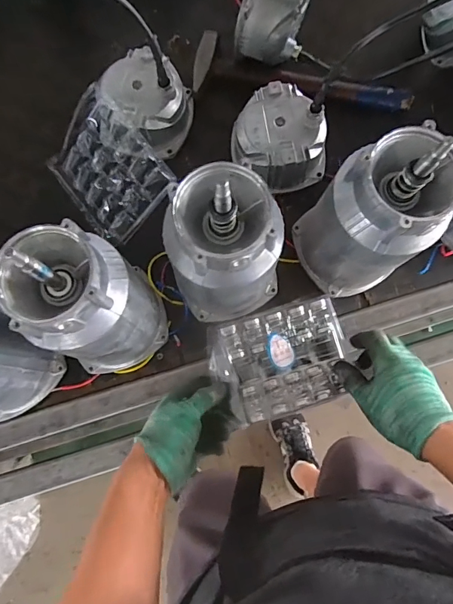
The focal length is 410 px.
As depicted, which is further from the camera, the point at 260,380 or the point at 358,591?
the point at 260,380

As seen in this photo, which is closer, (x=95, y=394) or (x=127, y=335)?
(x=127, y=335)

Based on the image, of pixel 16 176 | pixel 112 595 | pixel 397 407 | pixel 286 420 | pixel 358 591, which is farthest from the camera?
pixel 286 420

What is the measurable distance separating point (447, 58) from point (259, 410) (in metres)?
0.584

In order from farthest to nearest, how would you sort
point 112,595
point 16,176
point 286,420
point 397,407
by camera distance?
point 286,420, point 16,176, point 397,407, point 112,595

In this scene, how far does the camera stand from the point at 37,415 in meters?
0.552

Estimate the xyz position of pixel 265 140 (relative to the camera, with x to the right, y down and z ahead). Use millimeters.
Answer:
(51, -208, 529)

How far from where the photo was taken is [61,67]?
685 mm

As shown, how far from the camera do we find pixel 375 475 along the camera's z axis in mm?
567

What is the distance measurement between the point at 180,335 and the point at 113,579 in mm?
281

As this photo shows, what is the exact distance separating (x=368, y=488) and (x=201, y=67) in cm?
62.5

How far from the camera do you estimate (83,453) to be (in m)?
0.540

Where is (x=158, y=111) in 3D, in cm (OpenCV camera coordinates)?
(-9.1, -25.4, 54.6)

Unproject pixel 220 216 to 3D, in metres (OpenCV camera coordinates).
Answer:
(-0.005, -0.074, 0.355)

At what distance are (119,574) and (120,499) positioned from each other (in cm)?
6.3

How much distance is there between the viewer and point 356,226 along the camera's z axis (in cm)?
39.8

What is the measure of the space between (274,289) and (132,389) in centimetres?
23.1

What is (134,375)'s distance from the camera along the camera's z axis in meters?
0.548

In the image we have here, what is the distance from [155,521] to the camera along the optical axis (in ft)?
1.331

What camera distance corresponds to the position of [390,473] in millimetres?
575

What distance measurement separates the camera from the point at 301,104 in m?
0.543

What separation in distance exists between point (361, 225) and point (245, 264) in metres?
0.122

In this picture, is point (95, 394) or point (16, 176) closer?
point (95, 394)
